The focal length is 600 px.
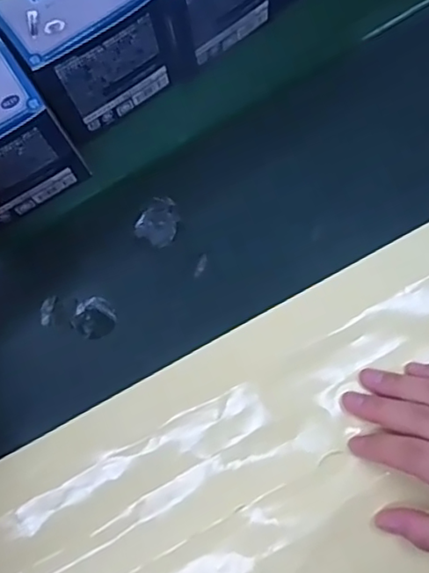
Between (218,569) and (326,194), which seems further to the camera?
(326,194)

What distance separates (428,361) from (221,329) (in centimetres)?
12.2

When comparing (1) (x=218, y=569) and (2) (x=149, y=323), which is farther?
(2) (x=149, y=323)

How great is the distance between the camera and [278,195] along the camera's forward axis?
373mm

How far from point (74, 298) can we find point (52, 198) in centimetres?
6.5

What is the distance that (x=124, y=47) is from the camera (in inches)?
13.21

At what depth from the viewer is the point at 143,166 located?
385 millimetres

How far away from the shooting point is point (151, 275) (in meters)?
0.371

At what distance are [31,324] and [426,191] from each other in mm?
255

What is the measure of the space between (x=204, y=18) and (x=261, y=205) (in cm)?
12.1

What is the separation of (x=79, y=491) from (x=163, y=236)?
0.148 m

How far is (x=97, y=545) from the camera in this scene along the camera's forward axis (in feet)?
1.131

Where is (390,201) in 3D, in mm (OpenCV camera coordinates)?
(112, -54, 368)

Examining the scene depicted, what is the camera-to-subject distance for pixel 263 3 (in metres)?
0.380

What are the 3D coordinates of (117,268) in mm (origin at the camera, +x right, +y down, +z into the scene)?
(-58, -12, 374)

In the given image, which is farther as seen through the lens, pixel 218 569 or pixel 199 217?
pixel 199 217

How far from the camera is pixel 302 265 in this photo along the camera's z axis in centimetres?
36.7

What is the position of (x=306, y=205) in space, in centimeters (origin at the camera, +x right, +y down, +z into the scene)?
(5.8, -5.2, 37.2)

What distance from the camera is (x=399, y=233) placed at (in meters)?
0.364

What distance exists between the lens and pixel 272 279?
368 mm
